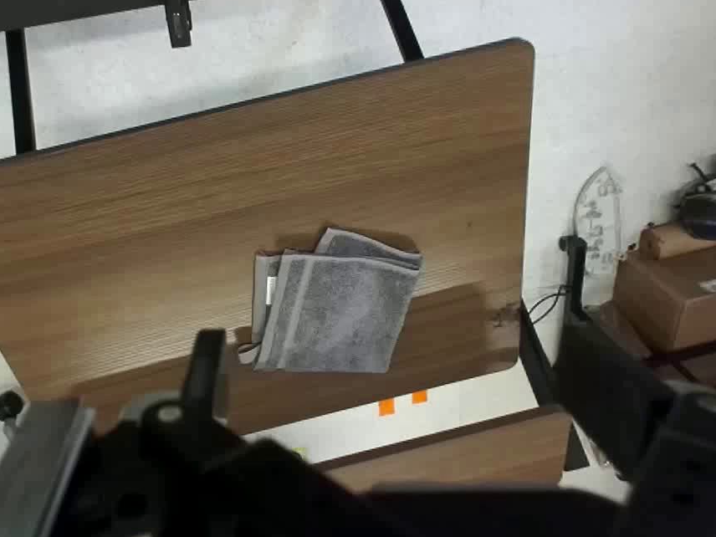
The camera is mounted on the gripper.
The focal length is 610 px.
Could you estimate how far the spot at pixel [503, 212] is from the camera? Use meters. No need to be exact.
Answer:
0.7 metres.
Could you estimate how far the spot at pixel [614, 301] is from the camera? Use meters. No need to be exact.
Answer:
1.8 metres.
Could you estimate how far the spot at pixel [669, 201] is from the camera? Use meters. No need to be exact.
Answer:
1.6 metres.
